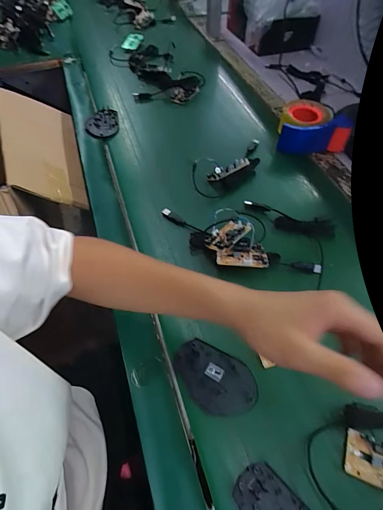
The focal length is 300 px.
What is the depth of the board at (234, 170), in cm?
60.0
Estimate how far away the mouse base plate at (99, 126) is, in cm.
69.2
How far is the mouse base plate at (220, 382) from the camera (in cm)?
37.7
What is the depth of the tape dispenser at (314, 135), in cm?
65.4
